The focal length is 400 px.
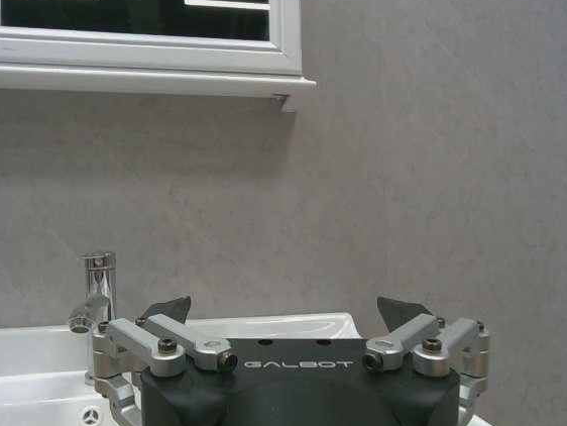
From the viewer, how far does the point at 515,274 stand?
2.579 feet

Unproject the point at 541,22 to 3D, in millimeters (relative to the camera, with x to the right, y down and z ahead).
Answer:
(530, -392, 832)

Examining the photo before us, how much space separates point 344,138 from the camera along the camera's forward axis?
733 mm

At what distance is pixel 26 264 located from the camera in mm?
614

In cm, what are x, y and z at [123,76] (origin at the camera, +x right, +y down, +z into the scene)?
(-22.9, -19.6, 55.3)

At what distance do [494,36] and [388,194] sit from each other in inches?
15.73

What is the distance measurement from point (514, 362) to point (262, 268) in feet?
1.719

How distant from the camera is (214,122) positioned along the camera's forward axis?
68.6cm

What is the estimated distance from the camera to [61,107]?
63.6 centimetres

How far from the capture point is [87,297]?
0.551 metres

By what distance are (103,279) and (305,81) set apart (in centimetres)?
41.6

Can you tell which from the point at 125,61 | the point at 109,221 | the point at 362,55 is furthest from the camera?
the point at 362,55

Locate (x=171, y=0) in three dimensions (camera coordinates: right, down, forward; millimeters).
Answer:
(-172, -324, 592)

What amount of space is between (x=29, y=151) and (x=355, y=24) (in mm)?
621

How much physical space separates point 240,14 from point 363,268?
18.75 inches

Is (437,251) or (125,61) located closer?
(125,61)

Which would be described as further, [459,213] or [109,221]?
[459,213]

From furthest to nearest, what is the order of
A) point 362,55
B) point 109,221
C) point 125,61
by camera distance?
point 362,55 > point 109,221 > point 125,61

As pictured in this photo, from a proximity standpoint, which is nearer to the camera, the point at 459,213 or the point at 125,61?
the point at 125,61

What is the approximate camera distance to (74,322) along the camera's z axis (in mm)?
460

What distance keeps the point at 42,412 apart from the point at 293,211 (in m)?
0.472

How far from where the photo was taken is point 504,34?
0.814 metres

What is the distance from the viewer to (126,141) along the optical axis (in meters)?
0.655
